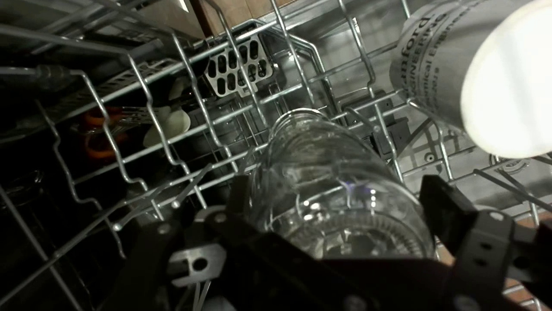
**how far between point (475,133) and point (450,109)
(in centimeters)**
1.7

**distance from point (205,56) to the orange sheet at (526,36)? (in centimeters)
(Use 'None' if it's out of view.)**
None

**depth of point (416,191)
(in centimeters)**
29.8

